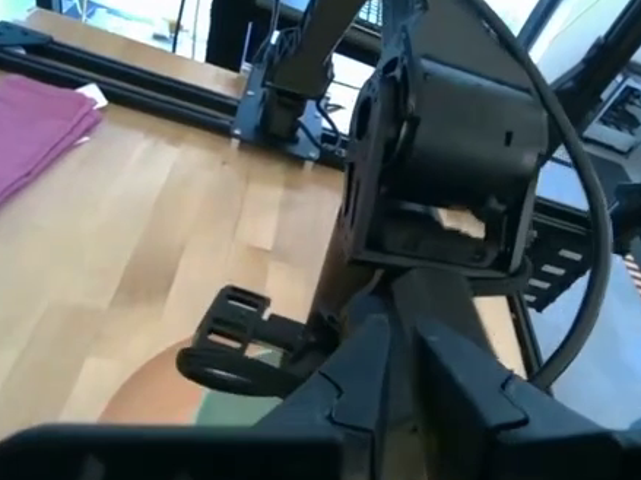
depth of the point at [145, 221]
0.539 m

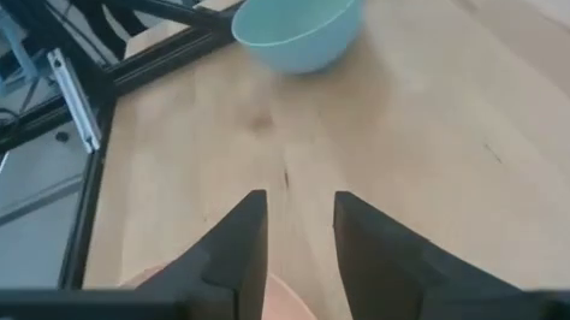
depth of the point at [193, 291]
0.057 m

